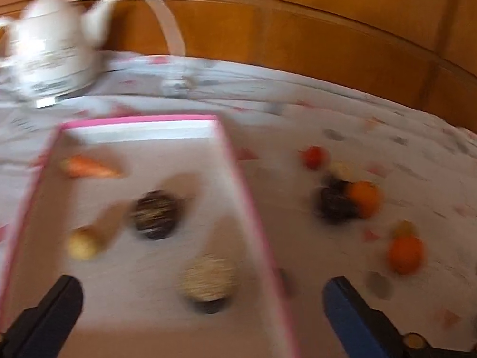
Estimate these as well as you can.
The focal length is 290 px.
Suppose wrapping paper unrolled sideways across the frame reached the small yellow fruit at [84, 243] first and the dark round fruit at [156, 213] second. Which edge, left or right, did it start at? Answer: left
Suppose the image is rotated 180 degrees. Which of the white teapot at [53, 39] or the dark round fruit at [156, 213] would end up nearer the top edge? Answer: the dark round fruit
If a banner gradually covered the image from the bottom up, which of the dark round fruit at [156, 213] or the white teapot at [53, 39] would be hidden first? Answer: the dark round fruit
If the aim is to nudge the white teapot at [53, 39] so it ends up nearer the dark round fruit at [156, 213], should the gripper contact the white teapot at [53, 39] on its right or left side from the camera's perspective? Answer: left
